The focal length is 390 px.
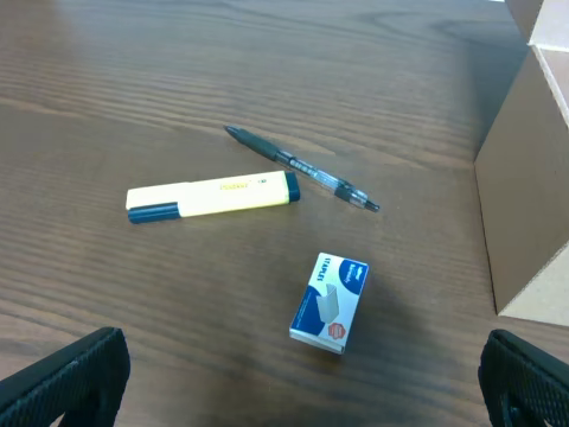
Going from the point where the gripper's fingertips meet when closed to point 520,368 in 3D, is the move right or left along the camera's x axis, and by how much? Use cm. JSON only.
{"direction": "right", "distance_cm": 4.5}

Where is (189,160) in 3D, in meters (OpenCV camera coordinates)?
(-0.074, -0.041, 0.306)

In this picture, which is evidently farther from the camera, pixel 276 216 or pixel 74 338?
pixel 276 216

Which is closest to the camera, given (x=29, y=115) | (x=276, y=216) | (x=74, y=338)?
(x=74, y=338)

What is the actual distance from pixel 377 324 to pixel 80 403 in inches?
6.71

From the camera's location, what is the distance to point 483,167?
280 mm

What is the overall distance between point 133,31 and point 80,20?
0.241 feet

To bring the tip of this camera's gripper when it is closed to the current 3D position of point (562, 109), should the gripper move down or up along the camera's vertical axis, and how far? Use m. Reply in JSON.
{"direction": "up", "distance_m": 0.085}

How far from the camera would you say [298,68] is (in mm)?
390

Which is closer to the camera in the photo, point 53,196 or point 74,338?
point 74,338

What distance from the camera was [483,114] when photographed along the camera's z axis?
0.341 m

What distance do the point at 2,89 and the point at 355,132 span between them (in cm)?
32.8

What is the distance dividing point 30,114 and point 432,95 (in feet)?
1.195

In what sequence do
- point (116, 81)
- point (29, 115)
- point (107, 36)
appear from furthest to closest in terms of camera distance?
point (107, 36), point (116, 81), point (29, 115)

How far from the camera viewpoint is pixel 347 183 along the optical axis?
28.1cm

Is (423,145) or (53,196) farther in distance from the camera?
(423,145)

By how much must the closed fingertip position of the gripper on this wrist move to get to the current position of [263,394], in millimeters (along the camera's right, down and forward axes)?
(-14, 59, 103)

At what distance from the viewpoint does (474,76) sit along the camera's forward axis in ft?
1.247

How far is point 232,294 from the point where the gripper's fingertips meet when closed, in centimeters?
14.3

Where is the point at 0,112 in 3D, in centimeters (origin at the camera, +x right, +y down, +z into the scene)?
(-24.8, -8.9, 34.6)

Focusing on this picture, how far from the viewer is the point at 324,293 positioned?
0.215 metres

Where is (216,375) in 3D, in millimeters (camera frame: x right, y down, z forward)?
(-36, 86, 205)

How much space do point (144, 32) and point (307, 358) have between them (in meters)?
0.399

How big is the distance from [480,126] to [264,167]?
0.641 ft

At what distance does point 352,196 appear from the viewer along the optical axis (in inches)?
10.76

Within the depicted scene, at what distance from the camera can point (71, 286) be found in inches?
9.38

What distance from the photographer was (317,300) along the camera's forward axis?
213 mm
